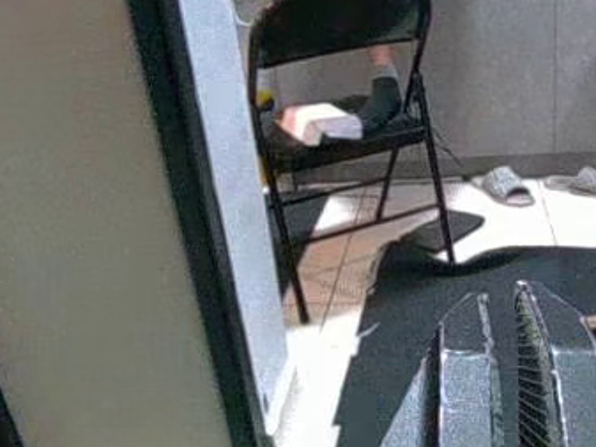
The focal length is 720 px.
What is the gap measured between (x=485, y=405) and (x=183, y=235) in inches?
37.15

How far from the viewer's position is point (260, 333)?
1.198 m

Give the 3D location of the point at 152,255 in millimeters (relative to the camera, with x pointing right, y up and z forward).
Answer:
(-183, -42, 973)

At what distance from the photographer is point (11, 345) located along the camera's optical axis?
85.3 cm

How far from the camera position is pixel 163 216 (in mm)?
976

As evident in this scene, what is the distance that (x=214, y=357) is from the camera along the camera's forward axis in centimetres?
107.8

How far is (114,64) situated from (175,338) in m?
0.369

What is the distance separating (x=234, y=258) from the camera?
109.8 centimetres

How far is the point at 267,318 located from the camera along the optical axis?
123.4 cm

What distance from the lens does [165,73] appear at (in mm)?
933

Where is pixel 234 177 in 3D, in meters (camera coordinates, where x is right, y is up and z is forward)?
(-0.091, 0.068, 1.112)

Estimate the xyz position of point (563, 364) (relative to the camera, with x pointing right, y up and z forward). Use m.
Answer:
(0.031, -0.017, 0.081)

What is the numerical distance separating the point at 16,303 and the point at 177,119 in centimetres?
28.9

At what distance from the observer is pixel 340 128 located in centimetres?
156.2

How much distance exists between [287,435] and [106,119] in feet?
2.220

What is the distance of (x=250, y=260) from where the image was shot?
3.830ft
